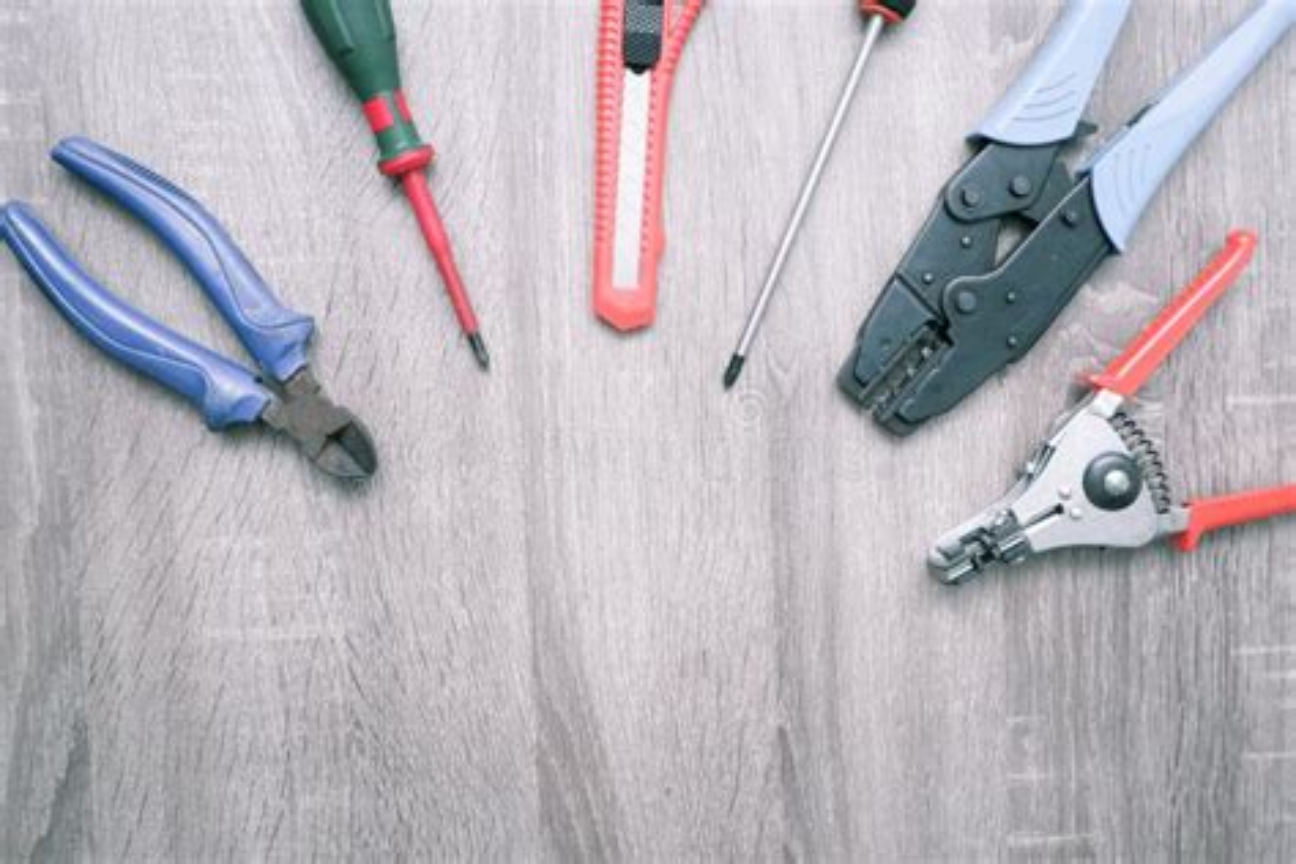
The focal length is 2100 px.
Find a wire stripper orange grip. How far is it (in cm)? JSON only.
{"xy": [1179, 318], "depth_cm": 69.6}
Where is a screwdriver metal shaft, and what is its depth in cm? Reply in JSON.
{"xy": [805, 200], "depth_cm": 69.9}
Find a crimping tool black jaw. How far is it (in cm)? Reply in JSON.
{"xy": [974, 285], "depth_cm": 69.3}
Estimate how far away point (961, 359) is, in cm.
69.7
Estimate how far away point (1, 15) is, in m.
0.690
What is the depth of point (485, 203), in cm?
69.8
